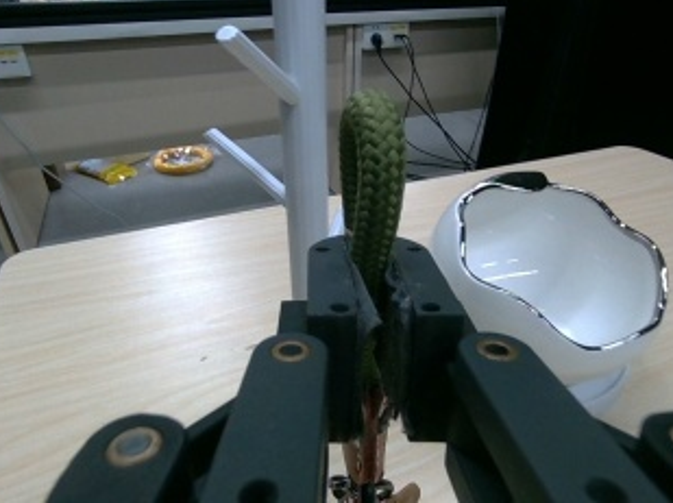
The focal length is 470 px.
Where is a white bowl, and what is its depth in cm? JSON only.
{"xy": [556, 273], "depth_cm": 33.1}
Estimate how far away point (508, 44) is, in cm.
135.4
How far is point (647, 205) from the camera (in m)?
0.522
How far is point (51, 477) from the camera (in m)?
0.248
